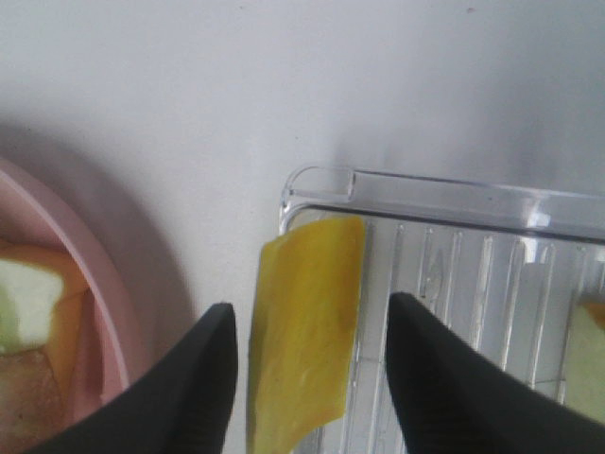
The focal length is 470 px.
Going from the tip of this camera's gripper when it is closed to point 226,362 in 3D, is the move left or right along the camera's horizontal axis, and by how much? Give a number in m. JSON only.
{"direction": "left", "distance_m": 0.017}

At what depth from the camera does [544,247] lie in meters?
0.178

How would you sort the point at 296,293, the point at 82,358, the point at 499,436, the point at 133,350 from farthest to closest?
the point at 82,358 → the point at 133,350 → the point at 296,293 → the point at 499,436

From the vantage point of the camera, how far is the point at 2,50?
0.657 feet

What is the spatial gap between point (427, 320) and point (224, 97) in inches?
4.94

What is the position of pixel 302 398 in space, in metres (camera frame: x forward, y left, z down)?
(0.157, 0.000, 0.062)

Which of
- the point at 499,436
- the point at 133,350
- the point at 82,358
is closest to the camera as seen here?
the point at 499,436

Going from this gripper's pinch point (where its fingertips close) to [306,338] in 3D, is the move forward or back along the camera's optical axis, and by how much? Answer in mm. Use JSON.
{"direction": "forward", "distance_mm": 29}

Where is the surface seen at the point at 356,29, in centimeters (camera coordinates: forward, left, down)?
(18.1, -2.1, -6.9)

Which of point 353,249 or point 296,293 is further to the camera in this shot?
point 353,249

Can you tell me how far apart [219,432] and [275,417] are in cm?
4.0

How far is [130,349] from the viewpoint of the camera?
6.78 inches

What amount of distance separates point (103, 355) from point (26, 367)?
0.029 m

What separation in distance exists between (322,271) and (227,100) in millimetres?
81

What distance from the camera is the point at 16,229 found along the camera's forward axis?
197mm

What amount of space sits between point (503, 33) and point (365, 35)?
50 millimetres

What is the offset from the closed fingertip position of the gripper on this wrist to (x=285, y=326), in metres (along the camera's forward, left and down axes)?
(0.012, 0.005, 0.001)

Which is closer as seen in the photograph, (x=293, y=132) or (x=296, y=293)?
(x=296, y=293)

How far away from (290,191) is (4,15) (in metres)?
0.141

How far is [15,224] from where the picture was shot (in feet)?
0.646

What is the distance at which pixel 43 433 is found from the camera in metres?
0.182

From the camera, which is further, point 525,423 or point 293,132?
point 293,132

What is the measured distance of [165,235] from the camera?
0.650ft

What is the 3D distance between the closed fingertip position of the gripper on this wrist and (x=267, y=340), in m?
0.010

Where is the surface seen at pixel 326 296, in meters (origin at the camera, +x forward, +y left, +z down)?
(0.162, -0.008, 0.030)

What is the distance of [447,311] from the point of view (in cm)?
18.5

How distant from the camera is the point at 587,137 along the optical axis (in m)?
0.173
